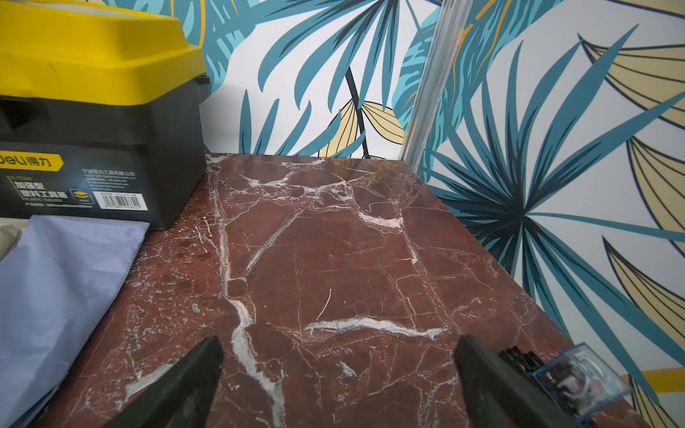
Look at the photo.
In terms of depth, which comes first from the camera: pixel <471, 83> or the lilac sleeve @ <62, 288>? Use a full sentence.
Comparing pixel <471, 83> with the lilac sleeve @ <62, 288>, the nearer to the camera is the lilac sleeve @ <62, 288>.
Estimate depth: pixel <356, 321>. Use a full sentence.
From the lens, pixel <356, 321> is about 21.9cm away.
Determine the distance from the lilac sleeve @ <62, 288> to pixel <356, 321>. Use a full sentence.
The straight-line distance between the lilac sleeve @ <62, 288> and pixel <356, 321> is 22.9cm.
Estimate how far from the lens pixel <424, 176> is. Use a full sentence.
Pixel <424, 176> lies at roughly 53.7cm from the camera.
